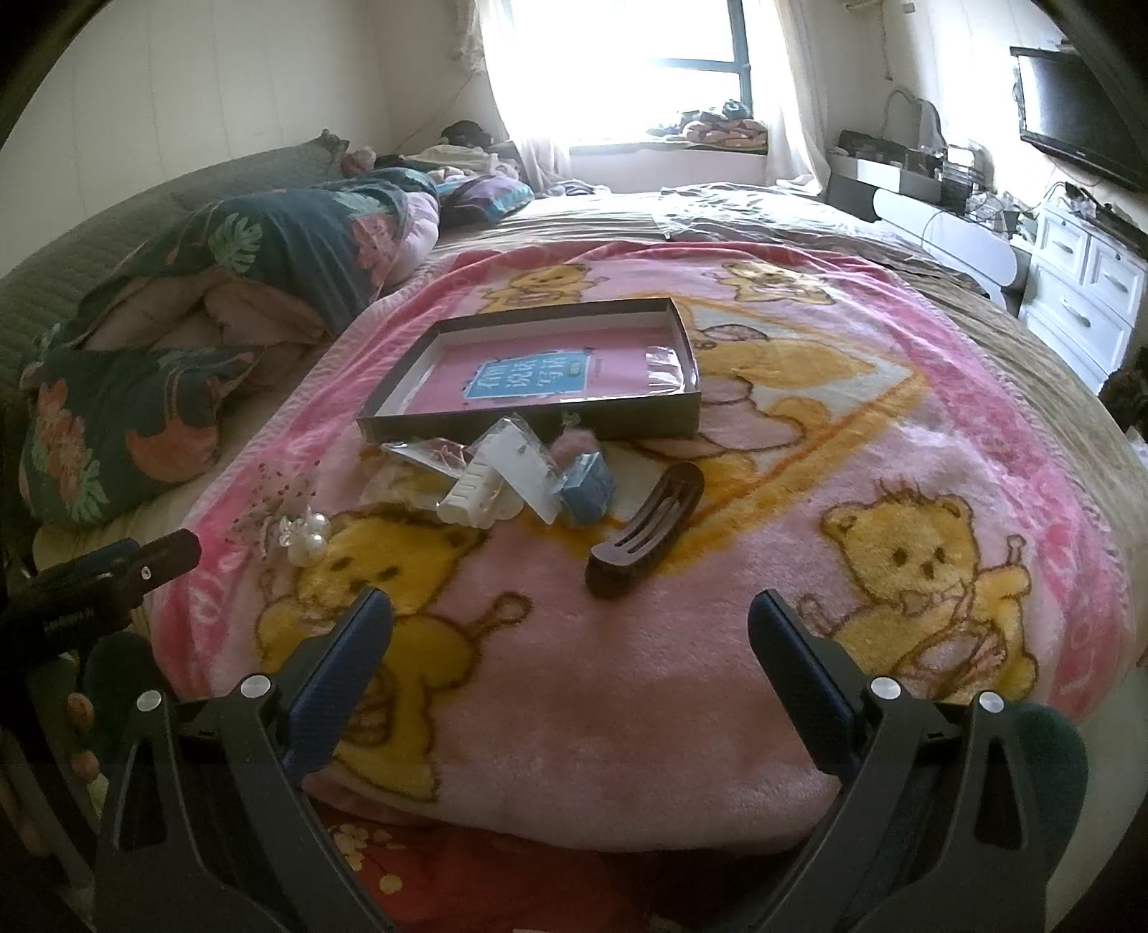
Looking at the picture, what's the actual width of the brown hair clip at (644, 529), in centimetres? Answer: Approximately 3.1cm
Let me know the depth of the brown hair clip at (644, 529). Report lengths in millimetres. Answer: Approximately 267mm
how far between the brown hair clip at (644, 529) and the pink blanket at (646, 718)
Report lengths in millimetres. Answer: Approximately 115mm
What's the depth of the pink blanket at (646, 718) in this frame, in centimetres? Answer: Approximately 19.3cm
